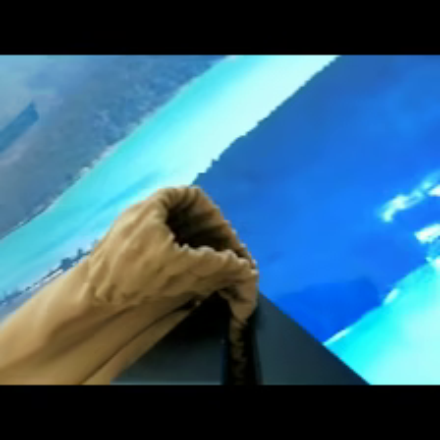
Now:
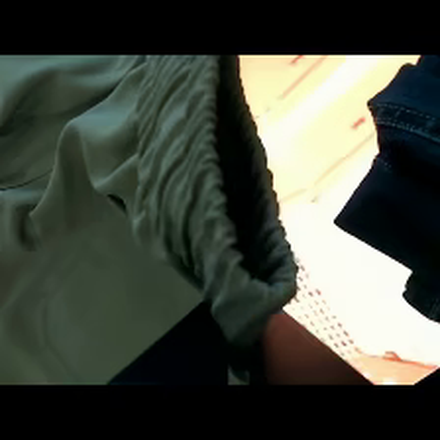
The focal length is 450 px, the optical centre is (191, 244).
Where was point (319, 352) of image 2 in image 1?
on the gripper
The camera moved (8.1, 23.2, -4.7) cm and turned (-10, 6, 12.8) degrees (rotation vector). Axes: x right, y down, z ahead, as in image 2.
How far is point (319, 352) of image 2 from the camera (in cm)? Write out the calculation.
In image 1: it moves with the camera, so can't triangulate
Depth: about 11.8 cm
